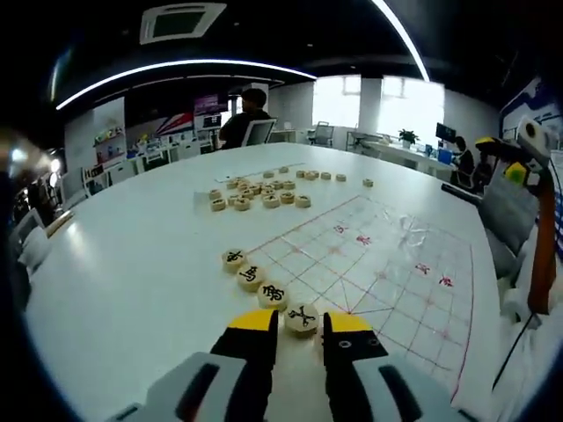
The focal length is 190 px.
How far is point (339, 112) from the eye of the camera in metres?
4.463

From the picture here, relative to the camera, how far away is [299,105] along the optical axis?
204.25 inches

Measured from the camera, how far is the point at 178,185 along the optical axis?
41.8 centimetres

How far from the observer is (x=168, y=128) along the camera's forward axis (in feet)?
12.651

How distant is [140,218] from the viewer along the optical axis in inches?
10.62

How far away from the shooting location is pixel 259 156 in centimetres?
71.2

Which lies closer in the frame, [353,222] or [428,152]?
[353,222]

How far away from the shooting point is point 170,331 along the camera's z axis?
110 millimetres

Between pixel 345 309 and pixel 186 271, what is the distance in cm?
16.4

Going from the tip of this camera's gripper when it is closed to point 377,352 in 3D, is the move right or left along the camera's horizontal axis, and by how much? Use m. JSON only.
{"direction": "right", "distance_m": 0.038}

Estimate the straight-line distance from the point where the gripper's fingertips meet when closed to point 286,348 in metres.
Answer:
0.038

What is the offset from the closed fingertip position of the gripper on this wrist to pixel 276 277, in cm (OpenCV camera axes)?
(-1.4, -0.2, 4.9)

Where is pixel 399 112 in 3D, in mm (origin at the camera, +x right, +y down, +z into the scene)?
(2586, -2821, 3361)

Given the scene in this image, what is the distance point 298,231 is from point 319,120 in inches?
227.79

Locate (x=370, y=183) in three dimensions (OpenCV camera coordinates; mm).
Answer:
(185, -106, 414)

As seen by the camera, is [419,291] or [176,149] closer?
[419,291]

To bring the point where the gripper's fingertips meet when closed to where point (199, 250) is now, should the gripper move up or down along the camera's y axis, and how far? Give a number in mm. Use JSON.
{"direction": "up", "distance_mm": 23}

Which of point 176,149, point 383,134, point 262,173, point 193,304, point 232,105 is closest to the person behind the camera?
point 193,304

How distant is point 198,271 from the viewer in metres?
0.174

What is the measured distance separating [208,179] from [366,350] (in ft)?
1.639

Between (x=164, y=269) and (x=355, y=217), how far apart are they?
274mm

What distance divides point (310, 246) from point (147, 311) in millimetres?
192

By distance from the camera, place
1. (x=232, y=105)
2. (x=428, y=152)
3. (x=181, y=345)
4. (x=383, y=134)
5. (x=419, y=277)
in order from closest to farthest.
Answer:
(x=181, y=345) → (x=419, y=277) → (x=428, y=152) → (x=383, y=134) → (x=232, y=105)

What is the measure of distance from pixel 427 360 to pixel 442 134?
179.72 inches

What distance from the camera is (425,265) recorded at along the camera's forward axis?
0.182 m

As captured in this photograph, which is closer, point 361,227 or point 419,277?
point 419,277

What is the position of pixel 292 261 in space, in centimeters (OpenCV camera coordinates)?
(-0.2, 3.6, 19.3)
